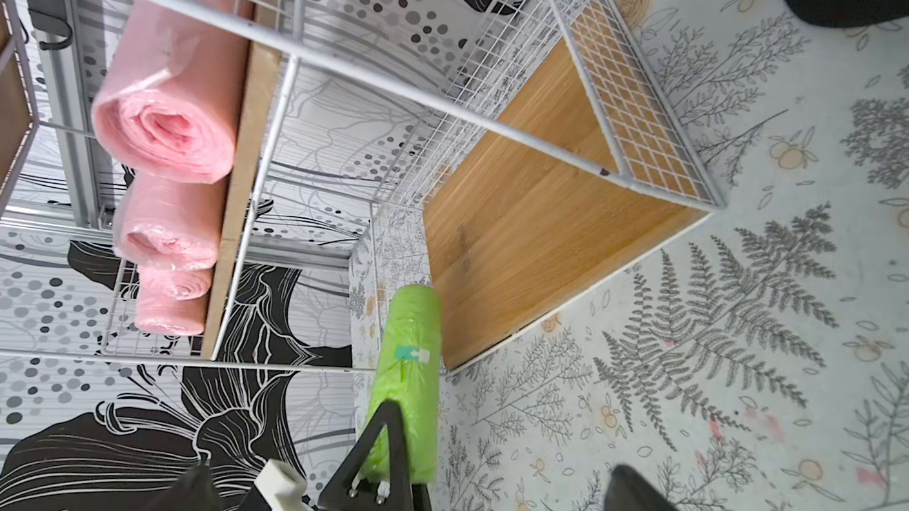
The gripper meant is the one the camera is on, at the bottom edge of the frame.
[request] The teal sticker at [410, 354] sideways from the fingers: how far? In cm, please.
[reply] Left 0.2 cm.
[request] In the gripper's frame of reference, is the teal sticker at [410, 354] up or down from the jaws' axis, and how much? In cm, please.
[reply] Down 15.3 cm.
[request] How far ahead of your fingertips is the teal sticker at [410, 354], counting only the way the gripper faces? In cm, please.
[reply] Approximately 22.3 cm.
